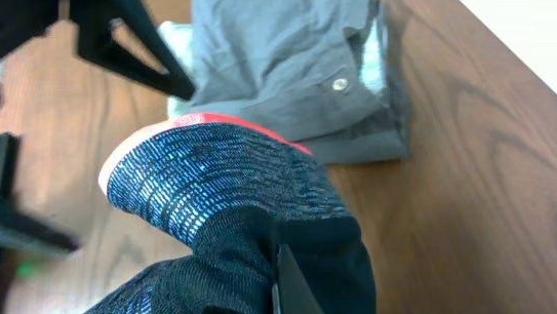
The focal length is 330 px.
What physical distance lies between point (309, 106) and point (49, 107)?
0.45 m

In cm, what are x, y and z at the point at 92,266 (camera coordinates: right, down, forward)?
(-22.6, 13.3, 39.6)

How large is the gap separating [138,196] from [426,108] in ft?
1.40

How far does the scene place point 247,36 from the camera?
452mm

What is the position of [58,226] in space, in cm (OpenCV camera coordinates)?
(-29.1, 9.2, 42.8)

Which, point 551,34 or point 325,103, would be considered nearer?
point 325,103

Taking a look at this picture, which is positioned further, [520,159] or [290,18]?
[290,18]

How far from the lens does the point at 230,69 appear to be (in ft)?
1.45

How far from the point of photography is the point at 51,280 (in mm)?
394

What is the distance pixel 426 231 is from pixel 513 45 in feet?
0.97

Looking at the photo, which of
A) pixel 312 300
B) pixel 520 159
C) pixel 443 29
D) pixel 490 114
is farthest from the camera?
pixel 443 29

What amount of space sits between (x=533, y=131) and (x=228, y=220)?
45.4 cm

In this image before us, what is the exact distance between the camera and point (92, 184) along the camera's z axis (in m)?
0.45

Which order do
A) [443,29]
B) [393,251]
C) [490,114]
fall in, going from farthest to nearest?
[443,29] → [490,114] → [393,251]

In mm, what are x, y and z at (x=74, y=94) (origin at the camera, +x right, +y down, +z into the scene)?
(-346, -105, 543)

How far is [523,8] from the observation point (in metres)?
0.43

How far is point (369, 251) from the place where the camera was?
36.3 centimetres

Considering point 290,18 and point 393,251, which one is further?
point 290,18

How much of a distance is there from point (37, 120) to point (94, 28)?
1.533ft

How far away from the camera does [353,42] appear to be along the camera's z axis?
422 mm

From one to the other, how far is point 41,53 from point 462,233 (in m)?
0.75

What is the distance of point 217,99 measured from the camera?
17.40 inches

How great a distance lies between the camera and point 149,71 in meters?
0.18
